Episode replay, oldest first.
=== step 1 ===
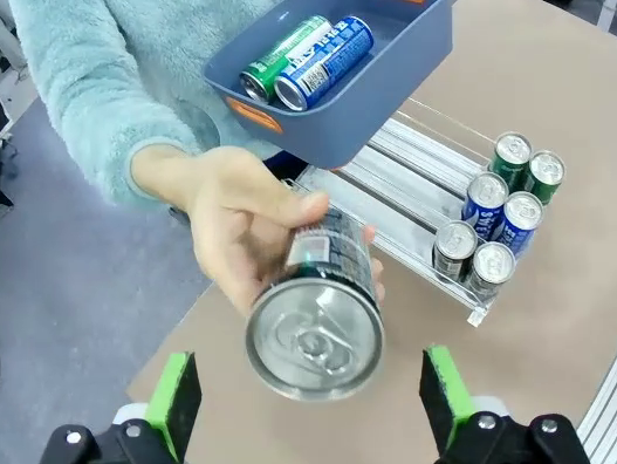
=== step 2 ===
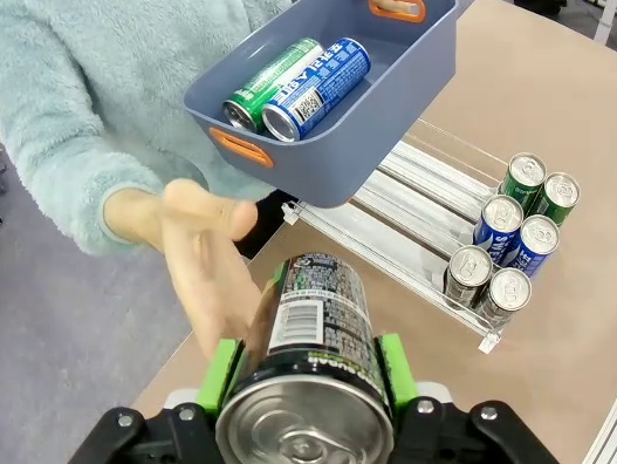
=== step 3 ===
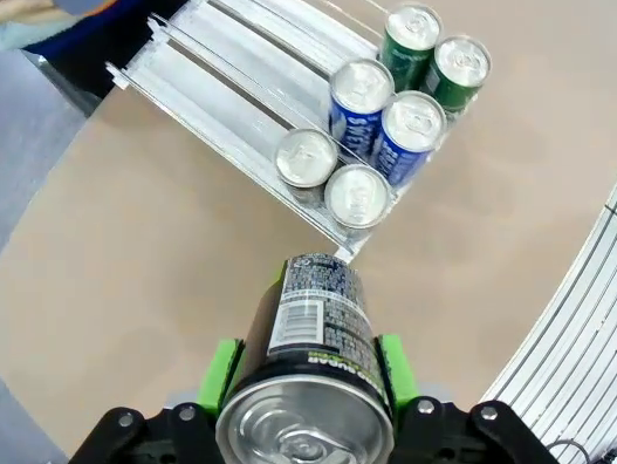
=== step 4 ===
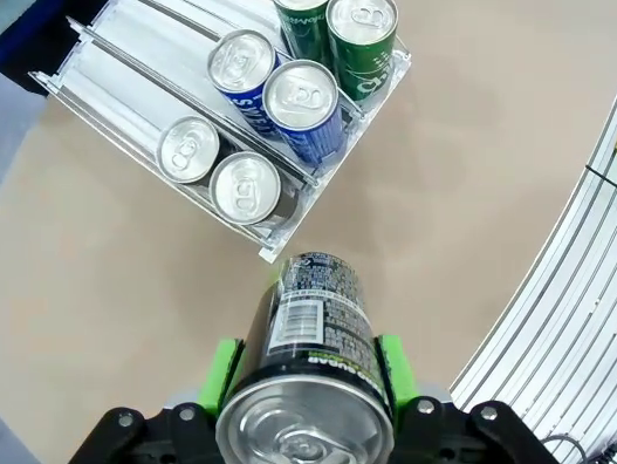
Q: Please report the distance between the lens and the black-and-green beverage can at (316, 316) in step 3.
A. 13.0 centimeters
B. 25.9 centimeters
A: A
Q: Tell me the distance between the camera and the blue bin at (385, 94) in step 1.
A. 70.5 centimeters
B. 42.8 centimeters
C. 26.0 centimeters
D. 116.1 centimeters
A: B
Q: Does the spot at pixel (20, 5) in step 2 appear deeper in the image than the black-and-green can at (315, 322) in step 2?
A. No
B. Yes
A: B
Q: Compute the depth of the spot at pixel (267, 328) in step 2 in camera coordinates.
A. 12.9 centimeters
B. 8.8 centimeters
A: A
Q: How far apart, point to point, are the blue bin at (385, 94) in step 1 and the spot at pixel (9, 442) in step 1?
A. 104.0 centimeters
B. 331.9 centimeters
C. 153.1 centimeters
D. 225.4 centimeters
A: D
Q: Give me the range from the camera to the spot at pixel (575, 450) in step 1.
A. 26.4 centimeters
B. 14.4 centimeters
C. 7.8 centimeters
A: C
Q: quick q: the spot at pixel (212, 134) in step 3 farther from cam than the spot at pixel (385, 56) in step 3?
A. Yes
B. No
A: A
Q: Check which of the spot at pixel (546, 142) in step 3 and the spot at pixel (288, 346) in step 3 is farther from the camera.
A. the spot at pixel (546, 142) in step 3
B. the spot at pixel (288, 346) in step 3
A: A
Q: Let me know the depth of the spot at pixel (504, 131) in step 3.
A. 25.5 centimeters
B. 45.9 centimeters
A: B
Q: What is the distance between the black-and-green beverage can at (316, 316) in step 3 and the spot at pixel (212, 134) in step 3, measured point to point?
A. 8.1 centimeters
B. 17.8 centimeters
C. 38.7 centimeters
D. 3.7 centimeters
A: C
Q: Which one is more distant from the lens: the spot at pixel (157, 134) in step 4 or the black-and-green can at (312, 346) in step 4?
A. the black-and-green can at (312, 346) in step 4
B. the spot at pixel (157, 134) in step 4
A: B
